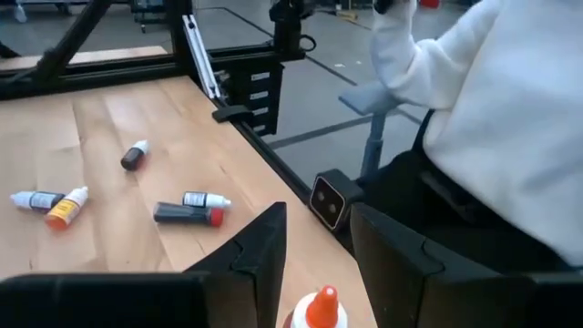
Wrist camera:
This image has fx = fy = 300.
### Ranking the surface at x=513, y=187 and the surface at x=69, y=111 by distance from the camera, which comes out farther?
(A) the surface at x=513, y=187 (B) the surface at x=69, y=111
(A) the surface at x=513, y=187

### Give me the range from the camera to the white sleeve at pixel x=444, y=66.
(A) 16 inches (B) 24 inches
(B) 24 inches

### Which one is closer up, the surface at x=568, y=248 or the surface at x=210, y=221?
(A) the surface at x=210, y=221 (B) the surface at x=568, y=248
(A) the surface at x=210, y=221

### In this picture, how far from the camera is the surface at x=340, y=74?
(A) 51 inches (B) 78 inches (C) 119 inches
(C) 119 inches

### If you measured from the camera, would the surface at x=395, y=62 or the surface at x=108, y=171 be closer?
(A) the surface at x=395, y=62 (B) the surface at x=108, y=171
(B) the surface at x=108, y=171

### Estimate the real-world distance between the white sleeve at pixel x=444, y=66 and the surface at x=210, y=221.
(A) 11 inches (B) 3 inches (C) 6 inches (D) 23 inches
(D) 23 inches

